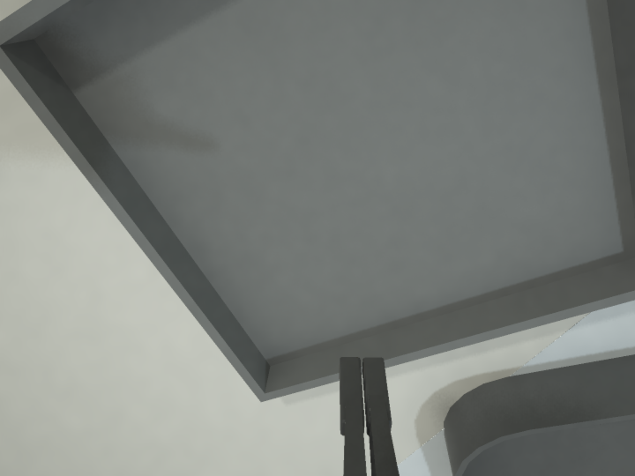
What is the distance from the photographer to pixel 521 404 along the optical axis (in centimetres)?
29.8

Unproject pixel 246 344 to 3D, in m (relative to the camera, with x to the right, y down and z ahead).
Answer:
(-0.050, 0.074, 0.304)

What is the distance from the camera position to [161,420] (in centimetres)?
37.1

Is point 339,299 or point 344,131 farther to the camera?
point 339,299

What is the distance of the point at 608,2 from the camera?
0.630 feet

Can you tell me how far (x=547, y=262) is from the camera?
264 mm

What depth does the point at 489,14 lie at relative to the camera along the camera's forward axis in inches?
7.80

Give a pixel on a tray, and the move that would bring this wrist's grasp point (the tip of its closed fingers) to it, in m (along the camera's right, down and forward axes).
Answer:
(351, 163), offset (0.005, -0.080, 0.104)

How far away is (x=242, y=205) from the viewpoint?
0.26m

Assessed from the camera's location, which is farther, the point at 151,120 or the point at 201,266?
the point at 201,266

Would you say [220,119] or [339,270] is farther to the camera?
[339,270]

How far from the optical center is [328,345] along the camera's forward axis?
0.31m

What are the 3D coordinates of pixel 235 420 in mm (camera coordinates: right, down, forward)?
(-69, 153, 365)

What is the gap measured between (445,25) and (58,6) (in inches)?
6.69

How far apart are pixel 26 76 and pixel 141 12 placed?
0.06 meters

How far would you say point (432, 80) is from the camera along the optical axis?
0.21m

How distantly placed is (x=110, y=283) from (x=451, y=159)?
0.769 ft

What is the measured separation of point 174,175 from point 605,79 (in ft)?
0.75
